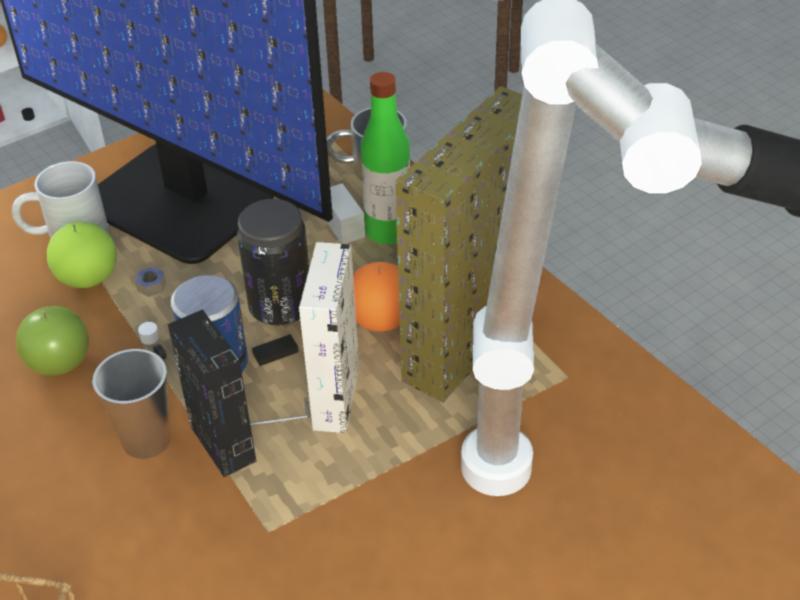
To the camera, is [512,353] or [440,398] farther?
[440,398]

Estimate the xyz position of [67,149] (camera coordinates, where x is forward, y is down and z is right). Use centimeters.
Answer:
(291.1, -36.3, -80.1)

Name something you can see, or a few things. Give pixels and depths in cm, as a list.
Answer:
- block (346, 216): 152.5 cm
- bottle (383, 160): 145.3 cm

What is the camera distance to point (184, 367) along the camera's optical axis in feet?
4.054

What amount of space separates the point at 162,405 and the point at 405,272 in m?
0.290

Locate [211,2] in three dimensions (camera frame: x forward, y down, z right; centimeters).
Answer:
(131.7, -32.4, -20.5)

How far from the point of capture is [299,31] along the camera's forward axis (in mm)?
1259

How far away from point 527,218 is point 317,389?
1.208ft

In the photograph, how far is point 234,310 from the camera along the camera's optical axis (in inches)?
52.09

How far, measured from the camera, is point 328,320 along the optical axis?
120.4cm

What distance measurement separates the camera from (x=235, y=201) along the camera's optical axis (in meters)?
1.600

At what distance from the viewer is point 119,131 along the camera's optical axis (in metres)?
2.959

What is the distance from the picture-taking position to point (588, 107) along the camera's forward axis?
906mm

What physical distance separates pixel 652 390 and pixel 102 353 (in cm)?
64.0

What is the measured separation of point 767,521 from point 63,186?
94.3 centimetres

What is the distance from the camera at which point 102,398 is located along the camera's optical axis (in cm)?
123.5

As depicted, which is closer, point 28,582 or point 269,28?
point 28,582

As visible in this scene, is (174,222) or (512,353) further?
(174,222)
